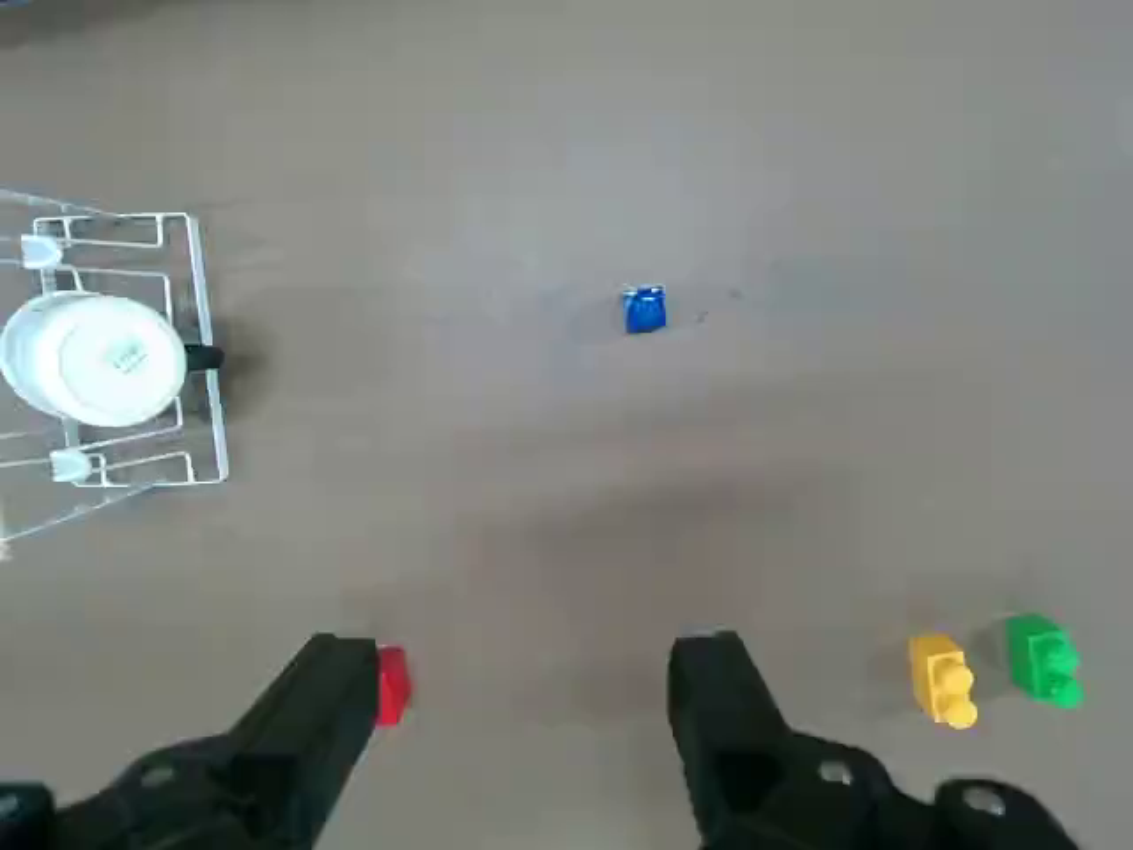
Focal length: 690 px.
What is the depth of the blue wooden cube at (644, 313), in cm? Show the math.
Physical span ≈ 3.4 cm
Endpoints: (642, 288), (647, 332)
Span in the image = √((647 − 642)² + (332 − 288)²) = 44 px
Distance = focal length × physical span / span in the image = 690 × 3.4 / 44 = 53.3 cm
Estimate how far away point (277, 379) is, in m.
0.591
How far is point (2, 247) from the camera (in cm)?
57.5
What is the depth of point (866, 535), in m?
0.602
